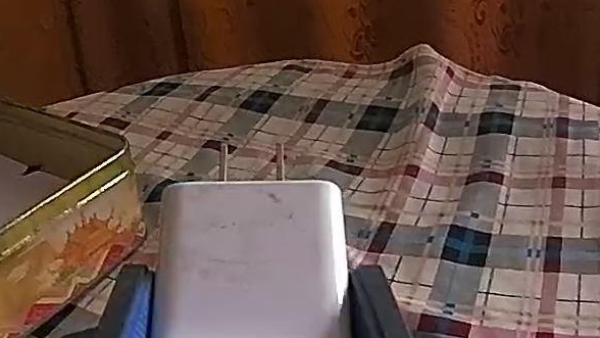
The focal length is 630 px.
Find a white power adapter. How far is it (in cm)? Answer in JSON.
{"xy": [248, 336], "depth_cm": 10.5}
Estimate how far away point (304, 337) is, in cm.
10.5
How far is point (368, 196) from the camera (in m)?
0.320
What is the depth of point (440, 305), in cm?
24.1
